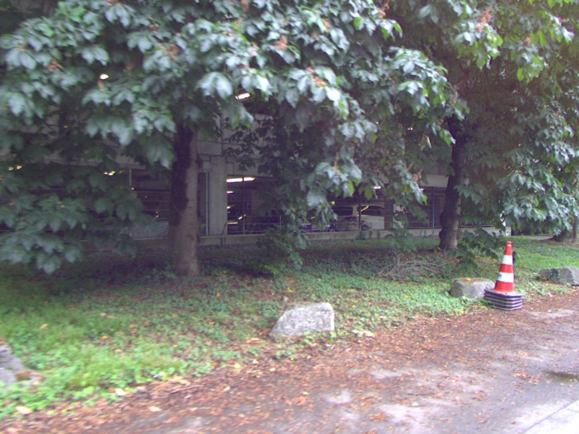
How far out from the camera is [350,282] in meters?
9.00

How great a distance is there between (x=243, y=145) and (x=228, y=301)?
4.15 metres

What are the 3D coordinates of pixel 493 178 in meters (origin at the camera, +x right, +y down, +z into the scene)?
(3.64, -0.67, 10.40)

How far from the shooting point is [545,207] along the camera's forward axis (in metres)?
9.92

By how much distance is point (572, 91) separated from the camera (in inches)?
413

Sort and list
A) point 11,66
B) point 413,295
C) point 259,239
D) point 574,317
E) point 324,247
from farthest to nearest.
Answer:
point 324,247, point 259,239, point 413,295, point 574,317, point 11,66

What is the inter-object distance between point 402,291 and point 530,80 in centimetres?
474

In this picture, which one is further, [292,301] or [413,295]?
[413,295]

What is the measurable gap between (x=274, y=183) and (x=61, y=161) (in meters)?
2.79

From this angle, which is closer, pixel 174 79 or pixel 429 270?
pixel 174 79

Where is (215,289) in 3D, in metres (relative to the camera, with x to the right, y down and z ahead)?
(-1.00, 0.93, 7.32)

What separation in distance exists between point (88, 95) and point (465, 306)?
582 cm

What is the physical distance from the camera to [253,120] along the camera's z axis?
407 cm

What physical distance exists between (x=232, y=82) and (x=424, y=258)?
30.3 ft

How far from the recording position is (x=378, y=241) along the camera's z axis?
16567 mm

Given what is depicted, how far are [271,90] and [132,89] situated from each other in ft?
4.36

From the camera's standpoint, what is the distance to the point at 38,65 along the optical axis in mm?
4264

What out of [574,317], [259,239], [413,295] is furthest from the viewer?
[259,239]

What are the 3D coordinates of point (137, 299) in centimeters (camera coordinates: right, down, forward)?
(-183, 96, 654)

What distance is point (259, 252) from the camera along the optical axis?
908 cm

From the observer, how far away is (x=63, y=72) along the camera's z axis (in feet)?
14.0

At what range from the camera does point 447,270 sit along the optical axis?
34.9 feet

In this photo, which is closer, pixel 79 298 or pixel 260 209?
pixel 79 298
